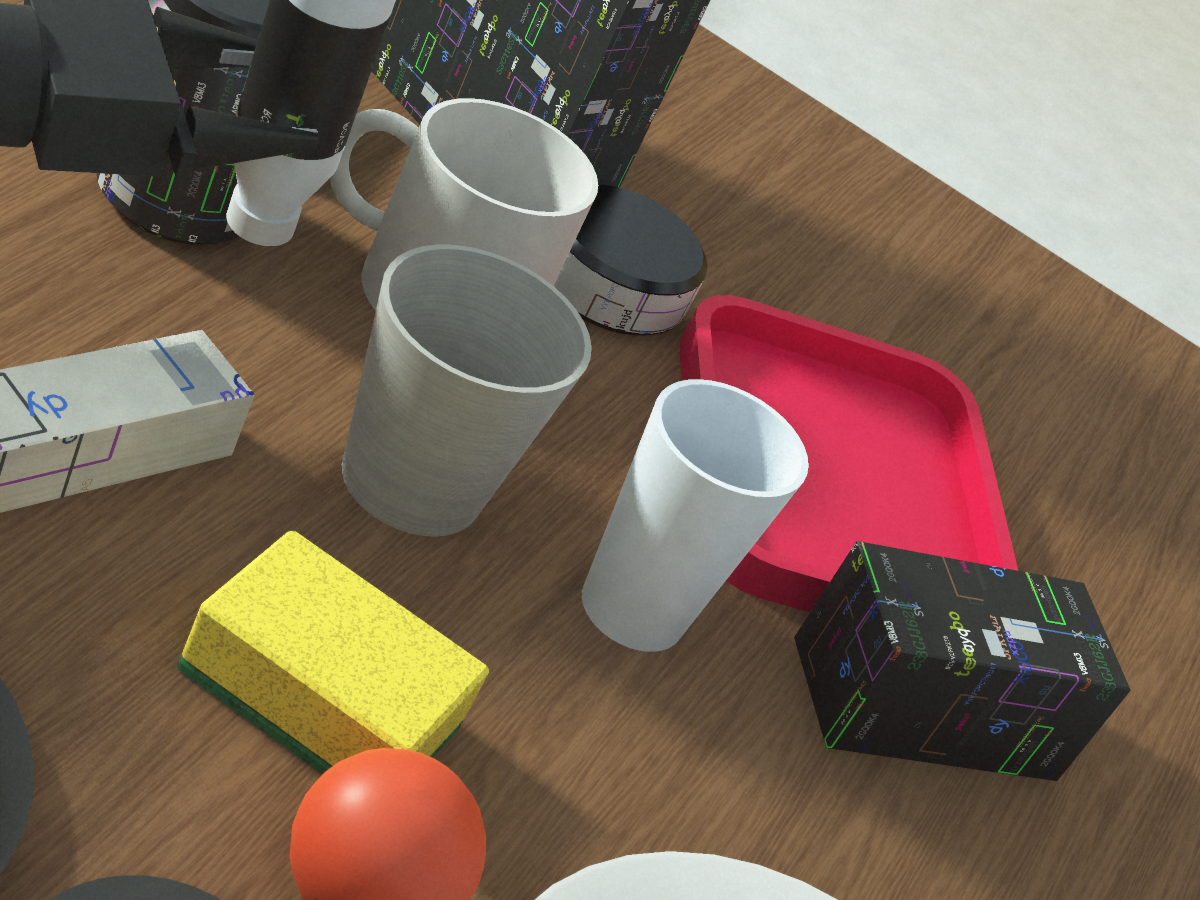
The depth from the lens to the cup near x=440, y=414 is 844 millimeters.
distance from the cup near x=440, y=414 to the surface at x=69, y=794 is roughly 211 millimeters
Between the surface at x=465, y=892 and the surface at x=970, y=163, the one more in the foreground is the surface at x=465, y=892.
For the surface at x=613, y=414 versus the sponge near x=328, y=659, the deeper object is the surface at x=613, y=414.
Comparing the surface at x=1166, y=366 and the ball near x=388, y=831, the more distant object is the surface at x=1166, y=366.
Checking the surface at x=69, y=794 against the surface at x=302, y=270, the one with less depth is the surface at x=69, y=794.
